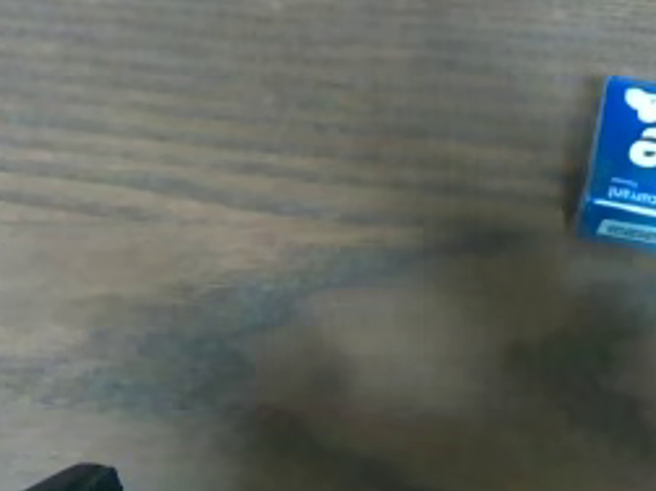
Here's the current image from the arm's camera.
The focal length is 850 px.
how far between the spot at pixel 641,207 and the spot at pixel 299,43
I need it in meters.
0.104 meters
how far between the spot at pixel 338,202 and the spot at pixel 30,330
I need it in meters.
0.076 meters
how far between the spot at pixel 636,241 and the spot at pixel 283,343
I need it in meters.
0.089 meters
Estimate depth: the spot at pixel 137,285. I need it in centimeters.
21.6 centimeters
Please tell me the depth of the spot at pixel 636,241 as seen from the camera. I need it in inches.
8.0 inches
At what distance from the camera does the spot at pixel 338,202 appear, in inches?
8.5 inches
